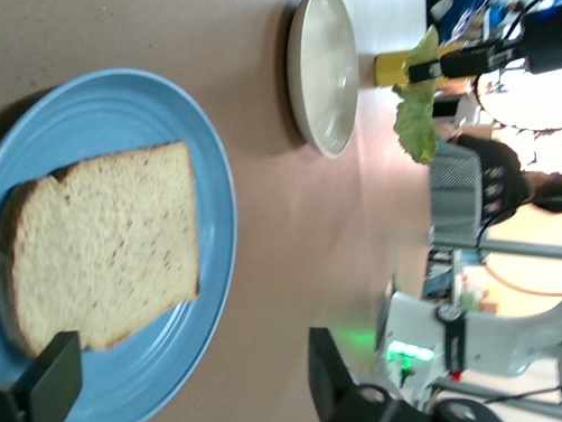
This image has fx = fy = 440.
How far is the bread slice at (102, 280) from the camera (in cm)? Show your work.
True size ≈ 10.1 cm
Edges: (81, 162), (114, 345)
Size in the image = √((114 - 81)² + (345 - 162)²) = 186 px
Distance from the camera = focal length × true size / size in the image = 440 × 10.1 / 186 = 23.9 cm
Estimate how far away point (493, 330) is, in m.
0.794
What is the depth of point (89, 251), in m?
0.221
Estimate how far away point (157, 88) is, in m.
0.259
